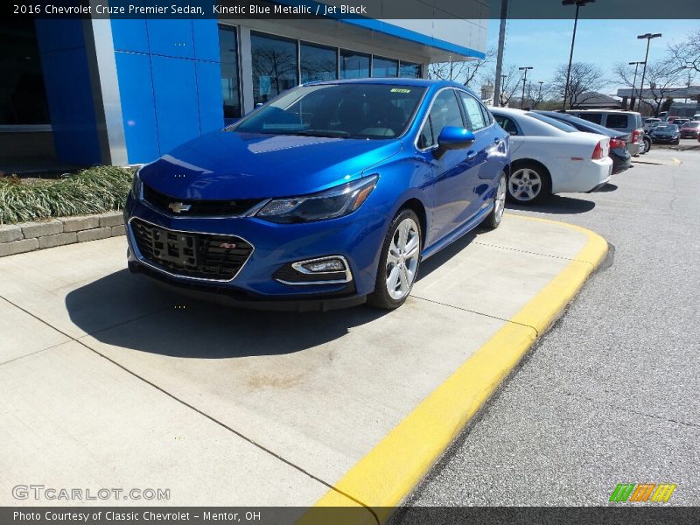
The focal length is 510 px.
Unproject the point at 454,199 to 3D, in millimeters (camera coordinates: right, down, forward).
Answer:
(899, -538, 4348)

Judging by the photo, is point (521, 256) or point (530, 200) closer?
point (521, 256)

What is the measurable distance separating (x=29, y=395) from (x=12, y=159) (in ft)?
24.6

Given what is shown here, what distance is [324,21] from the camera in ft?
37.4

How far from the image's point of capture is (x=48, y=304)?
3588mm

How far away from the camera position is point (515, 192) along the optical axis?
8484 millimetres

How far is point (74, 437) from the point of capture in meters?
2.26

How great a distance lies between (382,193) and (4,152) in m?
8.11

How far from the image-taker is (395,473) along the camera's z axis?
2139 mm

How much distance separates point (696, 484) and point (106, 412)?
270cm

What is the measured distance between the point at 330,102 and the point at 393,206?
1.46 m

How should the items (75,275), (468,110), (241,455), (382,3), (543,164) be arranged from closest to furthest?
1. (241,455)
2. (75,275)
3. (468,110)
4. (543,164)
5. (382,3)

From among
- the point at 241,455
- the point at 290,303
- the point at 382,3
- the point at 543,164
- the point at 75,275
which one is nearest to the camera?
the point at 241,455

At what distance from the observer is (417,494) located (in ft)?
6.94

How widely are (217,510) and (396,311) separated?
6.83 ft

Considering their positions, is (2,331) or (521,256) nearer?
(2,331)

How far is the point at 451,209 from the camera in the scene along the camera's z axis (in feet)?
14.2

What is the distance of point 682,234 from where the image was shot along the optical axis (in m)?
6.71

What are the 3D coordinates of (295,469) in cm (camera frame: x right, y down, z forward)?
(-23, 88, 214)

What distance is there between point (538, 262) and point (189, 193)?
3546mm

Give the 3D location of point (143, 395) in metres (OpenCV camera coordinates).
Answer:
(-1.06, 0.68, 2.60)

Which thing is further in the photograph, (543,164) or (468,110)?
(543,164)

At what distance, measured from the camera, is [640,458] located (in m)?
2.34
